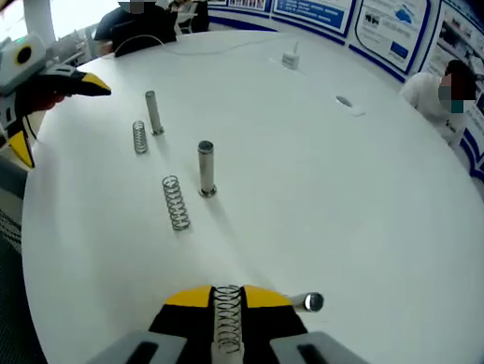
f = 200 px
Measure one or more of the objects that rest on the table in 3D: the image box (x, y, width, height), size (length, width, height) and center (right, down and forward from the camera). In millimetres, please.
silver metal pin: [198, 140, 19, 57]; [13, 10, 59]; [-29, -8, 165] mm

